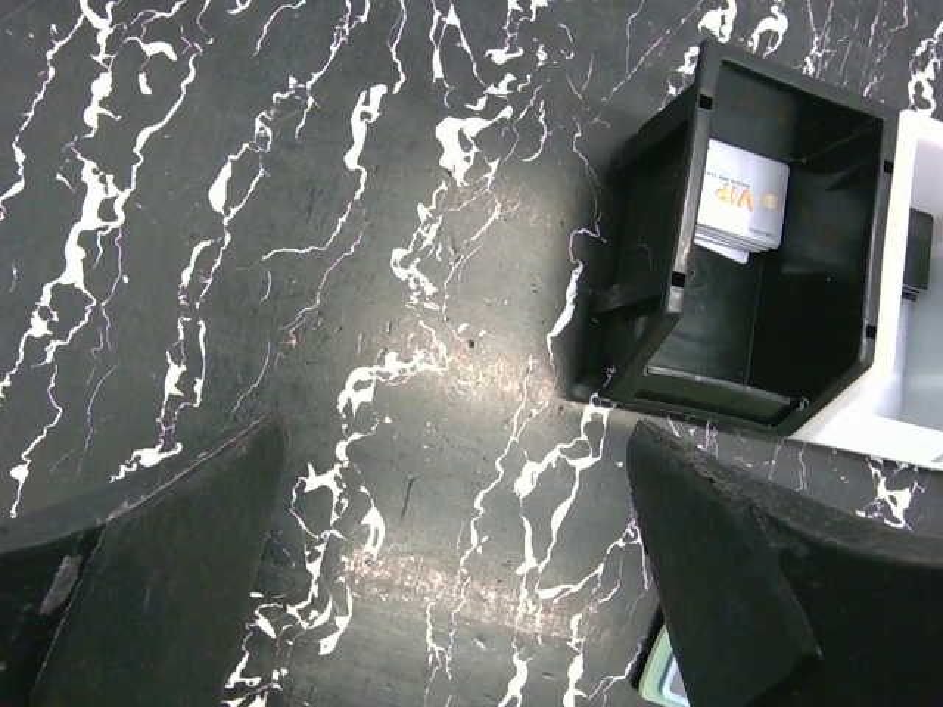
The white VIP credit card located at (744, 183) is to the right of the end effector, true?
Yes.
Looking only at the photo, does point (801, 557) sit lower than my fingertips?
Yes.
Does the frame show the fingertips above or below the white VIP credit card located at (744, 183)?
Below.
